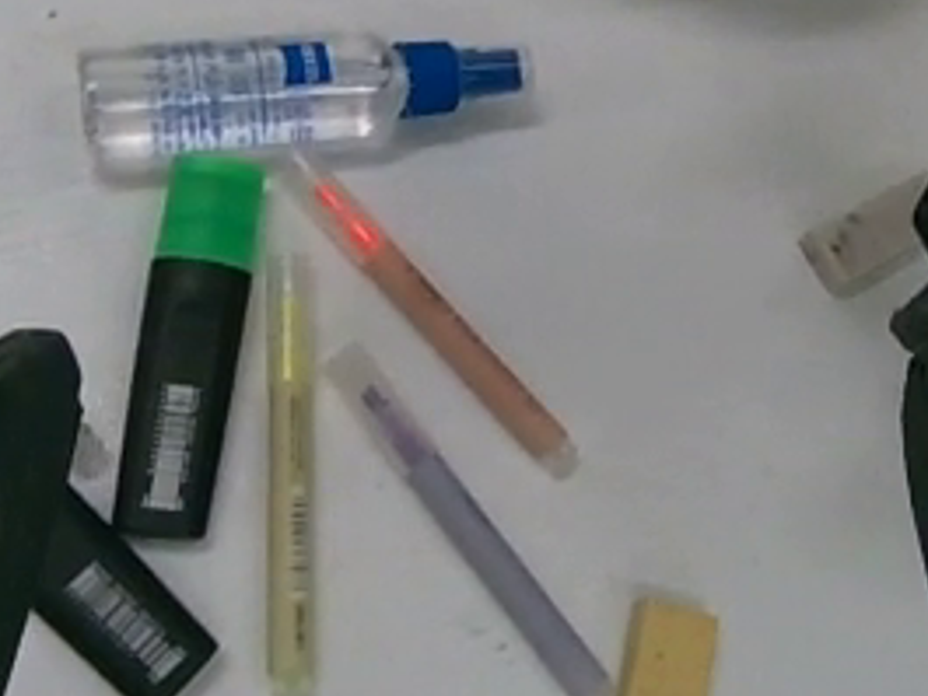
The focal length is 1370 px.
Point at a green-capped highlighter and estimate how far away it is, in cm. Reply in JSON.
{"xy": [215, 194], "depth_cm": 37.7}
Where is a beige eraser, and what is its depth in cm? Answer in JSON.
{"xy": [674, 638], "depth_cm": 36.8}
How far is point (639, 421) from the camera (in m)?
0.399
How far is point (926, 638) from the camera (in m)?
0.396
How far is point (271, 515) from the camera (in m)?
0.356
